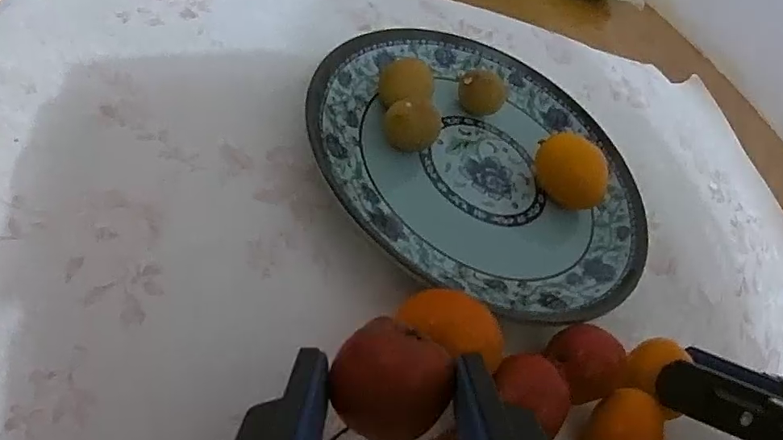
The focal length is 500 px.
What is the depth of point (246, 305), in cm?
15.6
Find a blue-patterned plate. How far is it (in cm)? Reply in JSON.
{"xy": [462, 215], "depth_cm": 20.5}
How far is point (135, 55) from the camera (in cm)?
20.3
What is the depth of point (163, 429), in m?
0.12
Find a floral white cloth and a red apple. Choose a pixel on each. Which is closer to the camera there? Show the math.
Floral white cloth: at (104, 241), depth ≈ 15.0 cm
Red apple: at (390, 379), depth ≈ 10.7 cm
Depths: 10.7 < 15.0
Closer to the camera: red apple
